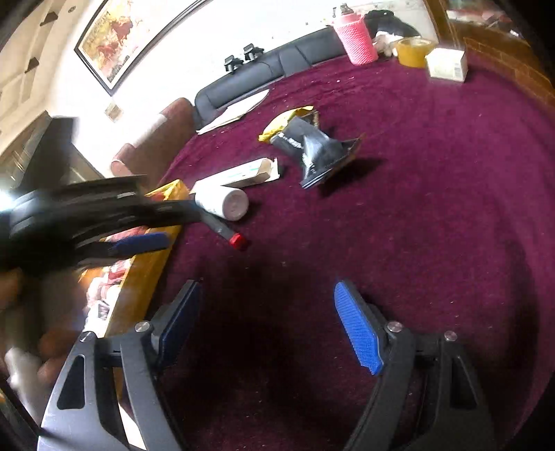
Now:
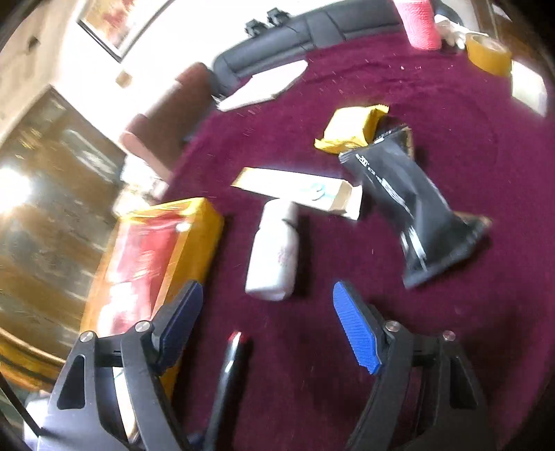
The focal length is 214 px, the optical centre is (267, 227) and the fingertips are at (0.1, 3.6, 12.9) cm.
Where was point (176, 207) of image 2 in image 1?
[159, 191]
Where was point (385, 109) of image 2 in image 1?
[310, 108]
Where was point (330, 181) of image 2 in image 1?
[260, 160]
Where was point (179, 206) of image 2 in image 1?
[161, 190]
